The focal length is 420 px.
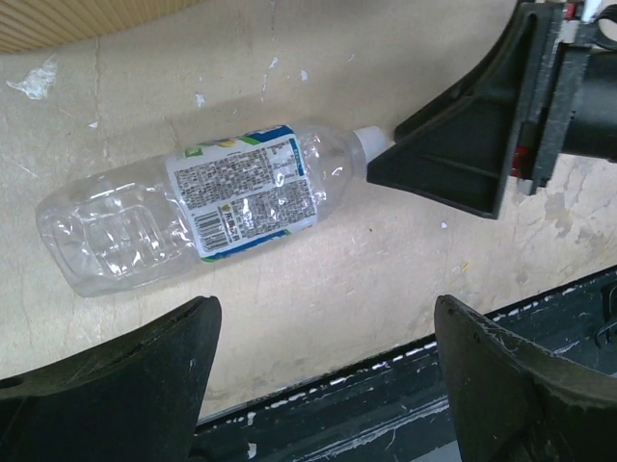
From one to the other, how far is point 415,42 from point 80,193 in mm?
252

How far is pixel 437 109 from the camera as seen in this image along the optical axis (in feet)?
0.894

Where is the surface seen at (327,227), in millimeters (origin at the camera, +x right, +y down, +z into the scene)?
(15, -2, 316)

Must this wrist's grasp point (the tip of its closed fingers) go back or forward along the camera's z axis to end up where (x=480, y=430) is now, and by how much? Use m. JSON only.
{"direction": "back", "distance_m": 0.053}

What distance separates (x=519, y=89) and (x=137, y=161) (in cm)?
22.5

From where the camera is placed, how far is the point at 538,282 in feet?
1.264

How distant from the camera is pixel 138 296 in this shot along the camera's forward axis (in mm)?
291

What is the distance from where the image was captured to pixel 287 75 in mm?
285

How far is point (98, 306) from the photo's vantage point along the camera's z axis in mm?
286

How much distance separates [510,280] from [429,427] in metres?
0.158

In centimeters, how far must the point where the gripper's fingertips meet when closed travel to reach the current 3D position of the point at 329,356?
20.8

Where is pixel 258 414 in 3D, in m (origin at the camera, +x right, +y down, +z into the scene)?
(-0.039, 0.145, 0.330)

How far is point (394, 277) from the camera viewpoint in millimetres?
341

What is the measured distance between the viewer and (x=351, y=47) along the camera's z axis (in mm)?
292

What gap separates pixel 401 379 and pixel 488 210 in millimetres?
203

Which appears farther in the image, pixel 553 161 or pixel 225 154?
pixel 225 154

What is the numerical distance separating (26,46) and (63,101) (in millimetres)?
32

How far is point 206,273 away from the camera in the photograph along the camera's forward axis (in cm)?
29.9

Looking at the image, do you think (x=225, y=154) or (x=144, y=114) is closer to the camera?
(x=225, y=154)

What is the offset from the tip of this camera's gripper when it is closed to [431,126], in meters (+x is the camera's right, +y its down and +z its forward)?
(0.059, -0.082, 0.070)

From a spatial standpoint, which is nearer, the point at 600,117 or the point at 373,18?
the point at 600,117

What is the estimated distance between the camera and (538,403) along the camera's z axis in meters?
0.066

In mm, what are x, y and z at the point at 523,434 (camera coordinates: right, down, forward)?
(39, 37, 72)

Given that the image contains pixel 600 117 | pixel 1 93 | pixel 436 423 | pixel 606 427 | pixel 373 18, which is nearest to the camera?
pixel 606 427

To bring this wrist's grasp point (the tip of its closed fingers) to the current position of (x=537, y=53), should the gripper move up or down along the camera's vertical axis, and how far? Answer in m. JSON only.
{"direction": "up", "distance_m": 0.105}

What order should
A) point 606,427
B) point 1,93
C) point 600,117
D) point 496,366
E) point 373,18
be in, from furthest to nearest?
point 373,18 > point 1,93 > point 600,117 > point 496,366 > point 606,427

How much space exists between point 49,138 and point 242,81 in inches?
4.69
